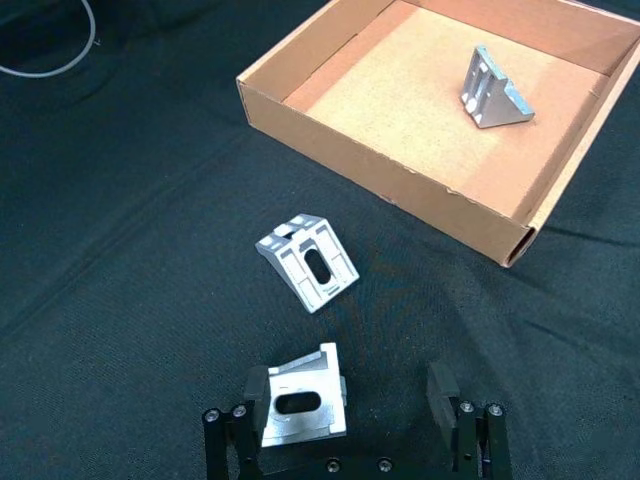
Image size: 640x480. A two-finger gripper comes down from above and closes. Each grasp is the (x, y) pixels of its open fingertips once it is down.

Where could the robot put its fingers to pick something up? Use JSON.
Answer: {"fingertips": [[263, 286], [343, 229]]}

